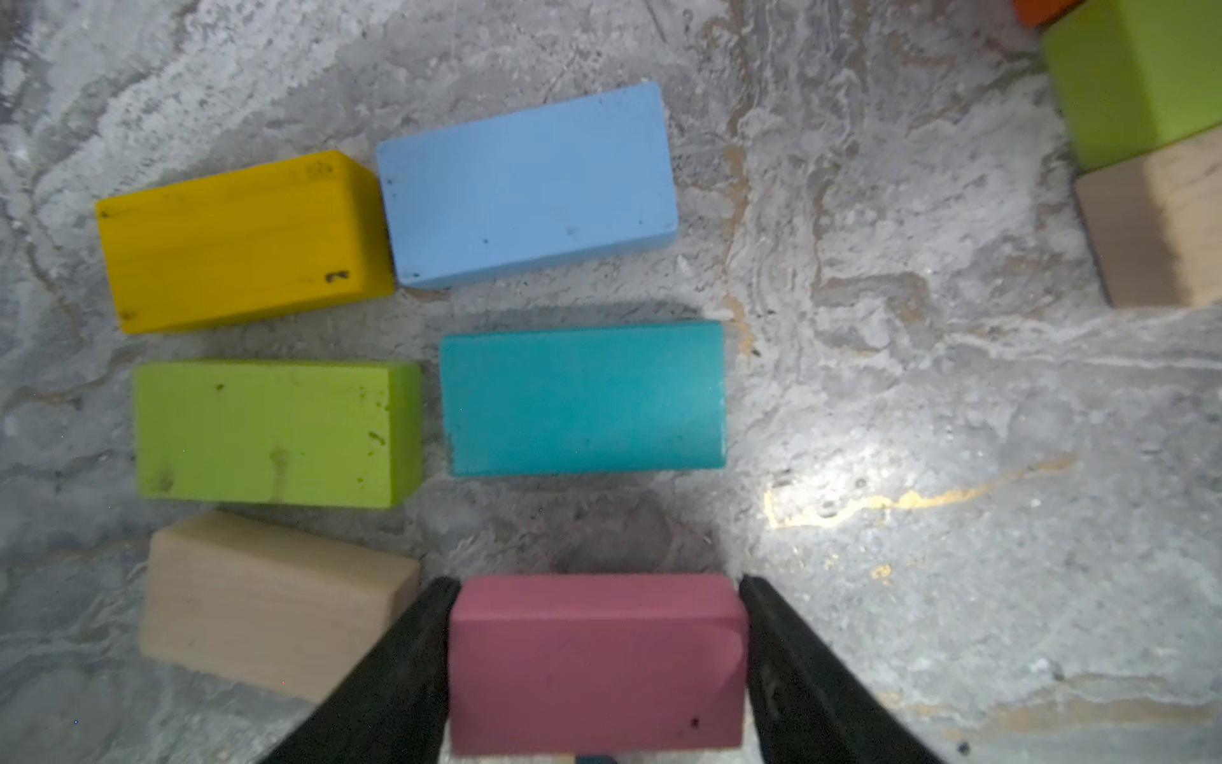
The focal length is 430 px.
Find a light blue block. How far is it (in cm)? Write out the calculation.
Location: (545, 186)
Edge pixels: (386, 215), (669, 161)
Span in pixels = sqrt((669 - 386)**2 + (215 - 161)**2) = 288 px
True span ~ 6.0 cm
Distance from the camera = focal length * true span / span in pixels = 430 * 6.0 / 288 = 9.0 cm
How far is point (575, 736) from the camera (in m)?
0.080
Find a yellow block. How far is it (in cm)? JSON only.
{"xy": [261, 242], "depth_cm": 9.3}
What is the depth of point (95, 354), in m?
0.114
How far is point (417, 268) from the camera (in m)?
0.091
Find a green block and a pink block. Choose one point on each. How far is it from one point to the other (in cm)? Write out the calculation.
Green block: at (248, 431), depth ~ 9.6 cm
Pink block: at (604, 650), depth ~ 8.0 cm
Difference across the image ~ 8.8 cm
Depth difference = 9.6 - 8.0 = 1.6 cm
Total distance = sqrt(difference across the image**2 + depth difference**2) = sqrt(8.8**2 + 1.6**2) = 8.9 cm
